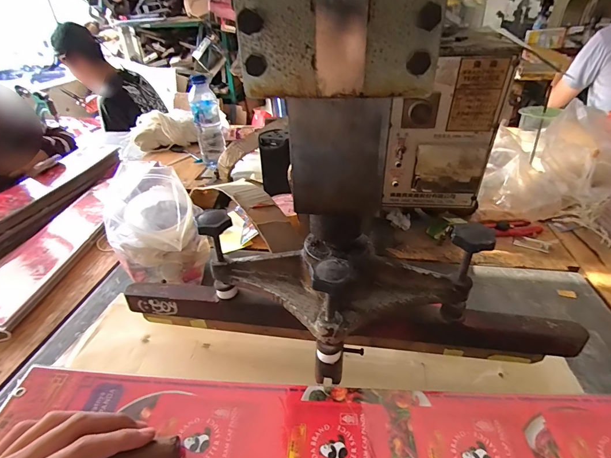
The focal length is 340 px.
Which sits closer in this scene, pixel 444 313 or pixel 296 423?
pixel 296 423

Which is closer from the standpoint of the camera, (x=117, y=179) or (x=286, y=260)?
(x=286, y=260)

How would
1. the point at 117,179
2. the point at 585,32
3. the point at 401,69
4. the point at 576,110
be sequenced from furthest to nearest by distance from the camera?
1. the point at 585,32
2. the point at 117,179
3. the point at 576,110
4. the point at 401,69

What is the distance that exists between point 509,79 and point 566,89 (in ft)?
4.841

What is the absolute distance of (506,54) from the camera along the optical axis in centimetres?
43.0

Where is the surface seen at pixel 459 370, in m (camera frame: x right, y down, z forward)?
(0.176, 0.162, 0.389)

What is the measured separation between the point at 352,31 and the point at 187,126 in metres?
0.966

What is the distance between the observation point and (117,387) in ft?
0.987

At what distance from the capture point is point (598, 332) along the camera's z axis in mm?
439

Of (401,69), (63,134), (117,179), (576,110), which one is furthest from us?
(63,134)

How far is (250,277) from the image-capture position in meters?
0.349

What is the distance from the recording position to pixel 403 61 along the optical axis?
0.205 m

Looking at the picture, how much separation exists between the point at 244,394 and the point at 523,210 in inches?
23.60

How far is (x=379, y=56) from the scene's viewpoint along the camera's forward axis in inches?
8.06

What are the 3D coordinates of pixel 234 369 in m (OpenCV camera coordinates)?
(-0.088, 0.174, 0.420)

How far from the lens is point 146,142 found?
41.25 inches

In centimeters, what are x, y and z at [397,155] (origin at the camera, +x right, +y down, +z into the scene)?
(13.9, -11.0, 52.0)

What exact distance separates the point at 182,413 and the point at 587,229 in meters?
0.710

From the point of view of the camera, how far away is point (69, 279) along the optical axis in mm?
558

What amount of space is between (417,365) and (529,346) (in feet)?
0.379

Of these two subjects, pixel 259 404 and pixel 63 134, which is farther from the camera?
pixel 63 134

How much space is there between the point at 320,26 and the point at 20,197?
83.5 centimetres

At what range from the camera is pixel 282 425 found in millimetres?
275
